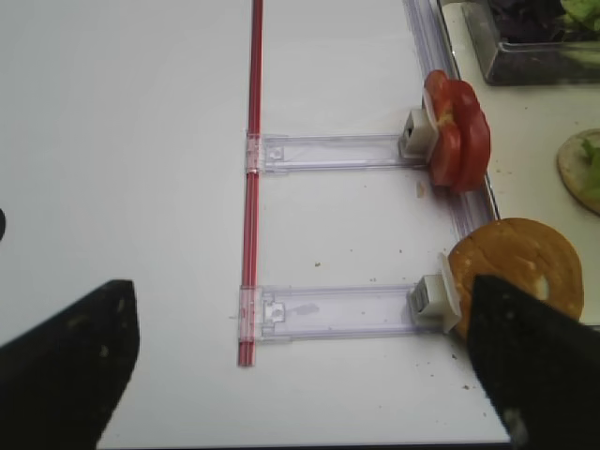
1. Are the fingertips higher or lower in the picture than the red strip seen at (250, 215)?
lower
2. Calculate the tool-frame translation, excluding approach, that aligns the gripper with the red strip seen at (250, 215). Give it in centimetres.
3.5 cm left, 5.7 cm down
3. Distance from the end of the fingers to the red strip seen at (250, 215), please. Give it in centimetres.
21.2 cm
